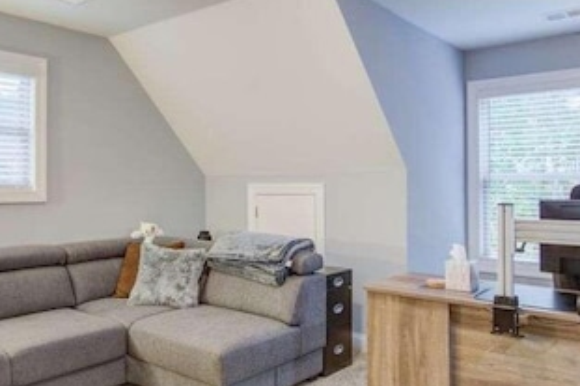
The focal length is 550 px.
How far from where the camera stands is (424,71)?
14.7 ft

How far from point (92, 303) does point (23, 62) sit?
1826 millimetres

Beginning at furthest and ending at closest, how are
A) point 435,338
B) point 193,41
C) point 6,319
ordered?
point 193,41
point 6,319
point 435,338

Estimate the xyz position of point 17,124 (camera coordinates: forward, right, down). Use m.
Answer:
(3.84, -2.01, -0.51)

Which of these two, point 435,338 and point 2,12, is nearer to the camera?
point 435,338

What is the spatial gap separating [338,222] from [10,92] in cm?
269

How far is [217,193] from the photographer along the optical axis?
525 centimetres

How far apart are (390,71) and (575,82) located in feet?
5.66

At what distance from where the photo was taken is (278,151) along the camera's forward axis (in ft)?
15.1

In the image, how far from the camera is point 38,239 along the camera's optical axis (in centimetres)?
398

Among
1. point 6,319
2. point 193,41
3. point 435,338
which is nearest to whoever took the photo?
point 435,338

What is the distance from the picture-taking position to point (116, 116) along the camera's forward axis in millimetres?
4506

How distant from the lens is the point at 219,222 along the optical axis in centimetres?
520

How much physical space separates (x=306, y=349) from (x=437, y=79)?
2531 mm

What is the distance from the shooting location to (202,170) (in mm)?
5302

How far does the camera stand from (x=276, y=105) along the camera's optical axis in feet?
13.9

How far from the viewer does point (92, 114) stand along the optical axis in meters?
4.32

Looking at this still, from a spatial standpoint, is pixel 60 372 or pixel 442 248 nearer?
pixel 60 372

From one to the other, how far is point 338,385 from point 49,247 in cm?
219

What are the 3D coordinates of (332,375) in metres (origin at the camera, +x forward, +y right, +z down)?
(3.75, 0.27, 1.21)

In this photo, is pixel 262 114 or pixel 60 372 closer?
pixel 60 372

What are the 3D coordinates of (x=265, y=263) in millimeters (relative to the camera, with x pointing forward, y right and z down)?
(3617, -172, 460)

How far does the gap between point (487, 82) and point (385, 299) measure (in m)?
3.01
